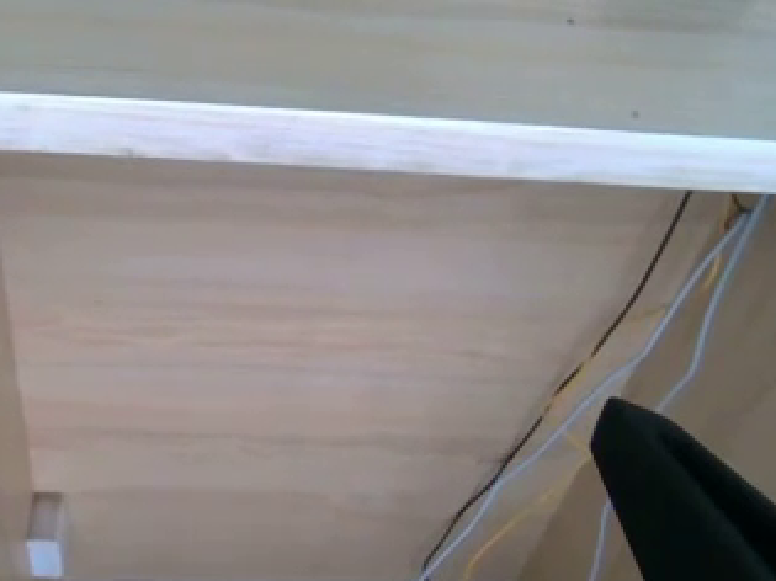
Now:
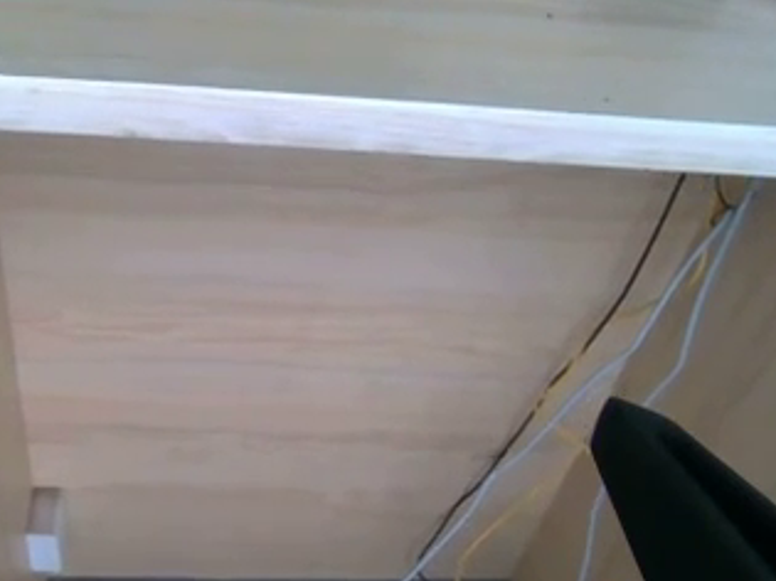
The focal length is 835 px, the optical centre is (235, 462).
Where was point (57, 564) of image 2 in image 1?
[59, 569]
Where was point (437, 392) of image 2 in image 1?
[443, 396]
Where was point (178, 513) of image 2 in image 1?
[181, 518]
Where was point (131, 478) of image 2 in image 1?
[133, 483]
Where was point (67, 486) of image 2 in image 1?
[68, 490]
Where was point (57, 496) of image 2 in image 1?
[59, 500]
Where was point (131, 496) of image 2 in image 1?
[133, 501]
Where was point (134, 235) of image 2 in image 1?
[135, 238]
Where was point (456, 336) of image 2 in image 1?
[464, 339]
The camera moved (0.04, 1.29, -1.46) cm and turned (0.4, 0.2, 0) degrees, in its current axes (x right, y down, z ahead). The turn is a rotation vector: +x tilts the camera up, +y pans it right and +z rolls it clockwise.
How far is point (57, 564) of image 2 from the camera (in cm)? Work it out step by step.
Same point in image 1: (59, 569)
Lens distortion: small
Corrected for the turn = (59, 569) rotated by (-0.4, -0.2, 0) degrees = (56, 575)
Shift in y = 575 - 564 = 11 px
Pixels from centre = 575 - 462 = 113 px
Depth = (focal length * move down - pixels from centre * move ahead) / shift = (835 * 1.29 - 113 * (-1.46)) / 11 = (1077.15 - (-164.98)) / 11 = 1242.13 / 11 = 112.9 cm
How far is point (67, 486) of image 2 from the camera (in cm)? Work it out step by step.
Same point in image 1: (68, 490)
Lens distortion: small
Corrected for the turn = (68, 490) rotated by (-0.4, -0.2, 0) degrees = (65, 496)
Shift in y = 496 - 486 = 10 px
Pixels from centre = 496 - 462 = 34 px
Depth = (focal length * move down - pixels from centre * move ahead) / shift = (835 * 1.29 - 34 * (-1.46)) / 10 = (1077.15 - (-49.64)) / 10 = 1126.79 / 10 = 112.7 cm
